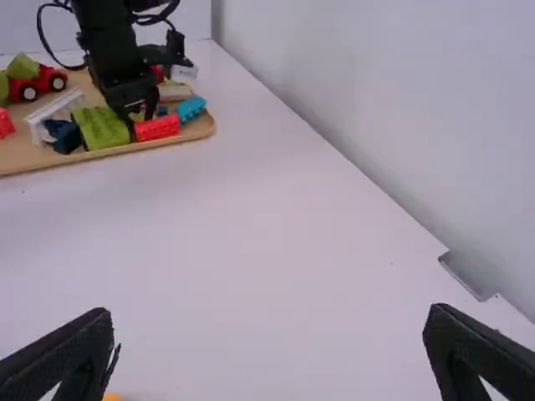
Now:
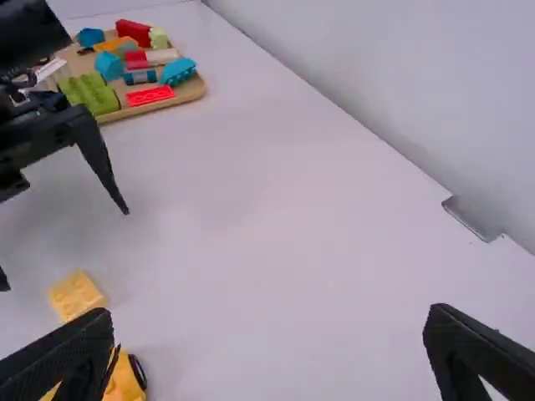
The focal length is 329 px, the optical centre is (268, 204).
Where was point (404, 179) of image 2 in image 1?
[402, 231]
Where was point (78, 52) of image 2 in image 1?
[94, 83]
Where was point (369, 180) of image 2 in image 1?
[369, 230]
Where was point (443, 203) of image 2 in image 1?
[440, 258]
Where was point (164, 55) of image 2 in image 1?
[176, 92]
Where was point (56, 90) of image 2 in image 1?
[70, 120]
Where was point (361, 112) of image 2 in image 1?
[362, 161]
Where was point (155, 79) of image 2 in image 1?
[166, 115]
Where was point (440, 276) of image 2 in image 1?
hidden
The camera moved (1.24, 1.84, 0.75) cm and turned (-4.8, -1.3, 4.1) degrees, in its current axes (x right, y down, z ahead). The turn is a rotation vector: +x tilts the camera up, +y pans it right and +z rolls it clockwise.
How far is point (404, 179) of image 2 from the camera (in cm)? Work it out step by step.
Match in image 1: (402, 231)
Lens distortion: small
Without the rotation = (402, 231) rotated by (4.8, 1.3, -4.1) degrees = (411, 194)
Parallax in y = 194 − 179 = 15 px
Pixels from centre = 194 − 204 = -10 px
Depth = (focal length × move down − pixels from centre × move ahead) ÷ parallax = (329 × 1.84 − (-10) × 0.75) ÷ 15 = (605.36 − (-7.5)) ÷ 15 = 612.86 ÷ 15 = 40.9 cm
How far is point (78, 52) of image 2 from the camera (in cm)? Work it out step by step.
Match in image 1: (94, 83)
Lens distortion: small
Without the rotation = (94, 83) rotated by (4.8, 1.3, -4.1) degrees = (88, 65)
Parallax in y = 65 − 52 = 13 px
Pixels from centre = 65 − 204 = -139 px
Depth = (focal length × move down − pixels from centre × move ahead) ÷ parallax = (329 × 1.84 − (-139) × 0.75) ÷ 13 = (605.36 − (-104.25)) ÷ 13 = 709.61 ÷ 13 = 54.6 cm
